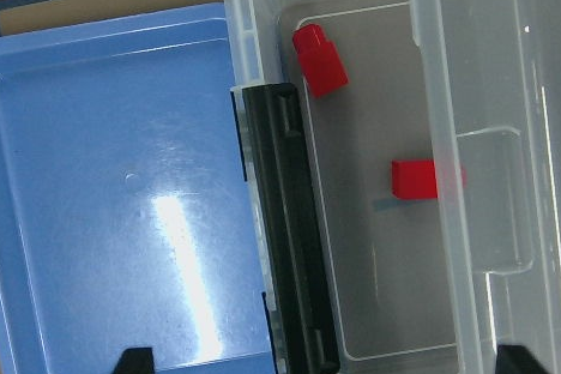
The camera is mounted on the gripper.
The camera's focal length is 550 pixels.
Input: Would the red block near (320, 60) remain out ahead of the end effector after it moves 0.7 meters forward?
Output: No.
